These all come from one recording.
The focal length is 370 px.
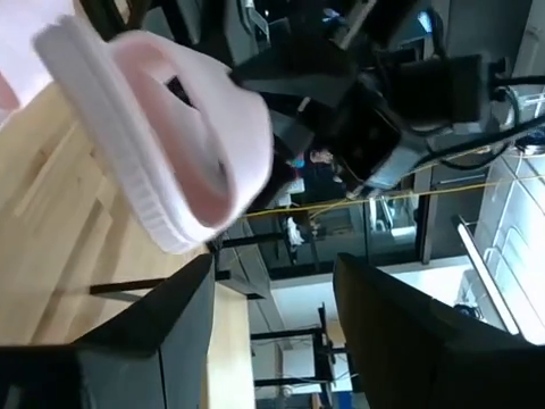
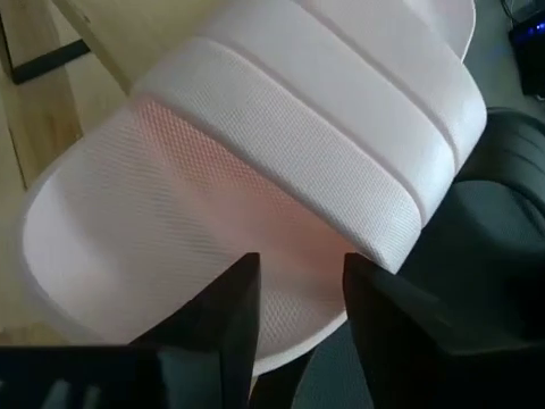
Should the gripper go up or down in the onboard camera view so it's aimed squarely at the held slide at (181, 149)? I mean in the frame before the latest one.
up

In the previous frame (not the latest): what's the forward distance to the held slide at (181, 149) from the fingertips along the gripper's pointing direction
0.092 meters

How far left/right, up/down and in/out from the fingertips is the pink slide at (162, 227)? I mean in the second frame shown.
left 0.045 meters, up 0.009 meters, forward 0.009 meters

